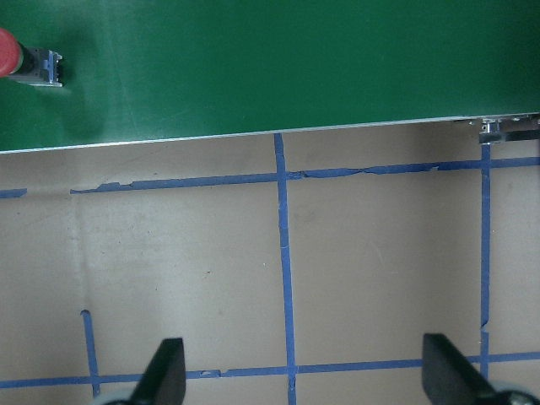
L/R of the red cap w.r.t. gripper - left
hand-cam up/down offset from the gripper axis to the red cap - 16 centimeters up
